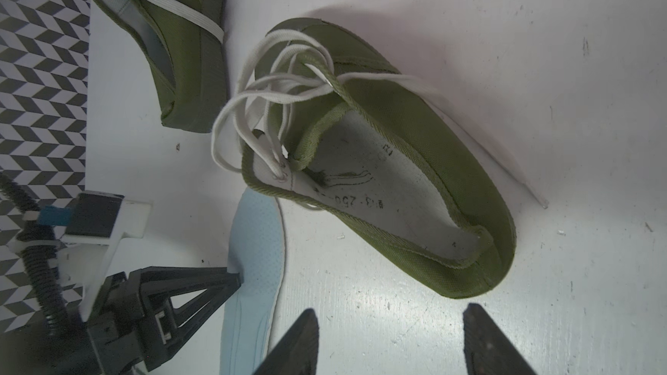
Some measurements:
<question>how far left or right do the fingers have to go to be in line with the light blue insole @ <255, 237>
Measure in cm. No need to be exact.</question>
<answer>In the left-right direction, the light blue insole @ <255, 237> is displaced from the claw by 12 cm left.</answer>
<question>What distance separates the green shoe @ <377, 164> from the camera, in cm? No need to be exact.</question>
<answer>From where the picture was taken, the green shoe @ <377, 164> is about 21 cm away.</answer>
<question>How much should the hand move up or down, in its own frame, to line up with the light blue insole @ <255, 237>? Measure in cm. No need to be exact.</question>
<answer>In the gripper's own frame, the vertical correction needed to align with the light blue insole @ <255, 237> is 9 cm down.</answer>
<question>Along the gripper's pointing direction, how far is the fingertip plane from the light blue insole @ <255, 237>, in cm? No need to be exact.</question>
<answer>In the pointing direction, the distance still to close between the jaws and the light blue insole @ <255, 237> is 15 cm.</answer>
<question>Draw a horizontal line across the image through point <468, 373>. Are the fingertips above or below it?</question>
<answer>In the image, the fingertips are above point <468, 373>.</answer>
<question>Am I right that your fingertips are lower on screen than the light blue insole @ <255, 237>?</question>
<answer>Yes.</answer>
